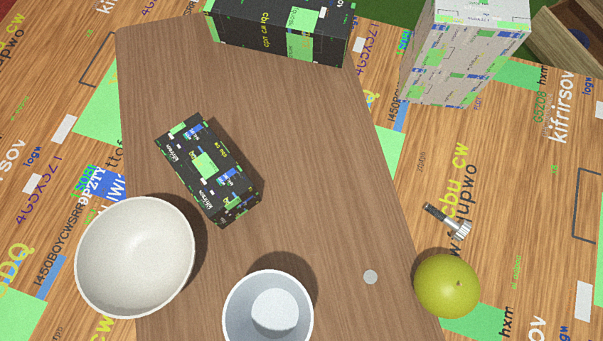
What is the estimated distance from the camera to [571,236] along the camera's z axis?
475 mm

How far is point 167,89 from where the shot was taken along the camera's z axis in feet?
1.821

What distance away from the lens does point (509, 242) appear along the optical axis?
0.473 metres

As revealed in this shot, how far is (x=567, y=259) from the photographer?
46.5cm

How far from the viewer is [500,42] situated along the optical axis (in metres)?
0.401

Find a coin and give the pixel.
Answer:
[370, 276]

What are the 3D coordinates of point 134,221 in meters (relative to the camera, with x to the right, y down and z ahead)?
(-0.217, 0.066, 0.469)

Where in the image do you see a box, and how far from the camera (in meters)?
(460, 49), 0.419 meters

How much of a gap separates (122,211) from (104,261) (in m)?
0.066

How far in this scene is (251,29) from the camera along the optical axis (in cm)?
53.1

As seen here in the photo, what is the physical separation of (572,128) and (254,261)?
1.615 feet

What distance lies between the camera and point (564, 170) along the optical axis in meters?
0.505

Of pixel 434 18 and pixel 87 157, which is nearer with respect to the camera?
pixel 434 18

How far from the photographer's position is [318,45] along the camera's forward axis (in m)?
0.527

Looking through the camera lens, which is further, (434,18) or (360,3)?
(360,3)

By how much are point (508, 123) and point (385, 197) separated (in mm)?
218

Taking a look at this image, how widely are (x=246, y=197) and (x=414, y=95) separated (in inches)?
11.13

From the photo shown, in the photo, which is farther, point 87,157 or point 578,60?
point 578,60

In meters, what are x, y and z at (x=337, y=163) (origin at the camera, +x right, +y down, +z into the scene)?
(0.051, -0.010, 0.512)

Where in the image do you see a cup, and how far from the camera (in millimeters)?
(268, 309), 446 millimeters
